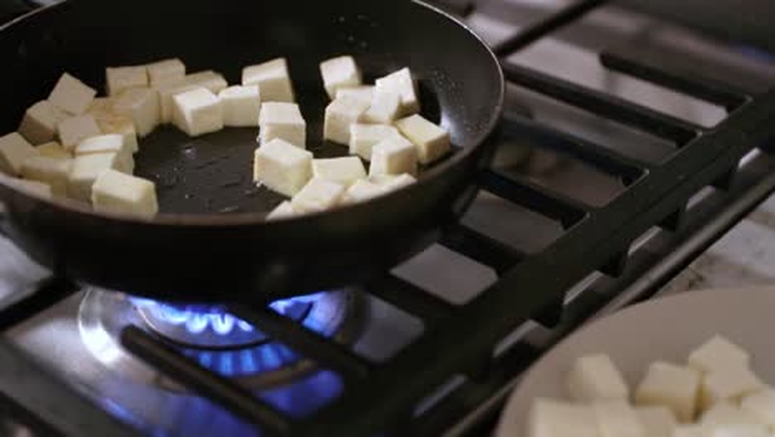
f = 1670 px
the paneer cube seen at 125,194 distance from lens (metres): 0.57
farther from viewpoint the metal grate bar seen at 605,105 vs the gas burner seen at 212,335: metal grate bar
camera depth of the white cheese cube seen at 671,389 (metres): 0.52
camera depth of point 365,143 (metres): 0.63
point 191,240 or point 38,62 farther away: point 38,62
Euclidean the gas burner seen at 212,335–the white cheese cube seen at 671,389 (metres): 0.16
est. distance the metal grate bar seen at 605,105 to the paneer cube seen at 125,194 (metres): 0.21
point 129,282–point 191,240 distance (metres): 0.03
